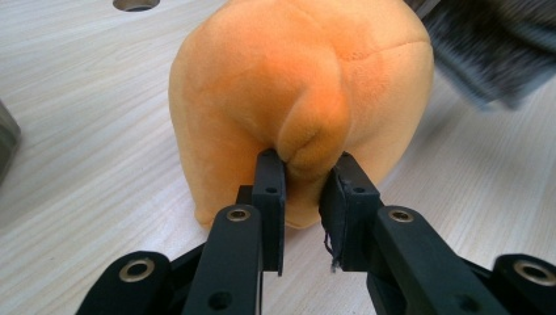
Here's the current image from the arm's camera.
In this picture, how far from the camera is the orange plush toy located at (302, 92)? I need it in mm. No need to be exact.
Roughly 77 mm.
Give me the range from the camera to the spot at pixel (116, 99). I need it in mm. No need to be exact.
Roughly 220 mm.
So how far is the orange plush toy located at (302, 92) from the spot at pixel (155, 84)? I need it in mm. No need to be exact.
Roughly 195 mm.
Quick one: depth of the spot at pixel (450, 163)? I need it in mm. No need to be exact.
Roughly 207 mm.
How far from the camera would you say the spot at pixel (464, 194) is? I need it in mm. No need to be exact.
Roughly 191 mm.
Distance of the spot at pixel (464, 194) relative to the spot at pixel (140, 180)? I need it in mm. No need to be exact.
Roughly 213 mm.
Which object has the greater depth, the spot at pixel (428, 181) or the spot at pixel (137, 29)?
The spot at pixel (137, 29).
